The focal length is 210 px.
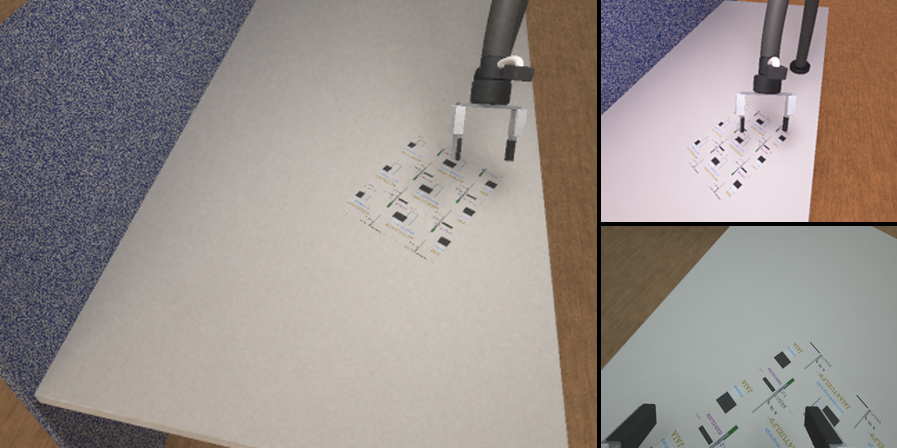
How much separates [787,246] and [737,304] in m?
0.18

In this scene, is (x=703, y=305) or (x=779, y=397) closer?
(x=779, y=397)

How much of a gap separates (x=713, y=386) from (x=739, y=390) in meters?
0.03

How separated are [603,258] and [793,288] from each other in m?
1.29

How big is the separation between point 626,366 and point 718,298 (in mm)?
158

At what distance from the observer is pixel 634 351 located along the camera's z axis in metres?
0.27

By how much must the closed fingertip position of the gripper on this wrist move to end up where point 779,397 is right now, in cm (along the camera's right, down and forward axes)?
(5.3, 2.5, 12.8)

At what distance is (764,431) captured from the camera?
0.842 feet

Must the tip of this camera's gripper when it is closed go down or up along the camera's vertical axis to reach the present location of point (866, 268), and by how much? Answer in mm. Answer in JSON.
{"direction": "up", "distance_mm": 201}

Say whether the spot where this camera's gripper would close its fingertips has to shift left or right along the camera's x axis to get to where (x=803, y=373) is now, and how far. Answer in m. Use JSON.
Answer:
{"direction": "right", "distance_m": 0.092}

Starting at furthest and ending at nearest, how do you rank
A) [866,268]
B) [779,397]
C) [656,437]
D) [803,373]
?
[866,268] → [803,373] → [779,397] → [656,437]

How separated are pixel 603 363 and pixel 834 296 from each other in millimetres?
1027

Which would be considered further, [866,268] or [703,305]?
[866,268]

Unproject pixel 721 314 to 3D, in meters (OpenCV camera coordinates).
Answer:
(-0.042, -0.034, 0.316)

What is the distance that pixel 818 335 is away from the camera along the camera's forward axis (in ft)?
1.11

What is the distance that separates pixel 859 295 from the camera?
0.40 meters

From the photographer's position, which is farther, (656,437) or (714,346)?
(714,346)

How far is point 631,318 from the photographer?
108.4cm

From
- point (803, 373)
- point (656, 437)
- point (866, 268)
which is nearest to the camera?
point (656, 437)

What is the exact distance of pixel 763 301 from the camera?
1.129 ft

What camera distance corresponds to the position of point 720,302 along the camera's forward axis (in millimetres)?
325

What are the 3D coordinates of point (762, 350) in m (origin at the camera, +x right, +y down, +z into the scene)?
(0.020, 0.020, 0.304)

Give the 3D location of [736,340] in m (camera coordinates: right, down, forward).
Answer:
(-0.018, 0.004, 0.303)

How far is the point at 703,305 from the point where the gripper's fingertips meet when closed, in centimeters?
20.4

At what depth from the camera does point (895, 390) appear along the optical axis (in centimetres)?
32.4

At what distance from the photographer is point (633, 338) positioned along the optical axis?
27.2 cm

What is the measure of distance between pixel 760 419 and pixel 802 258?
31.2cm
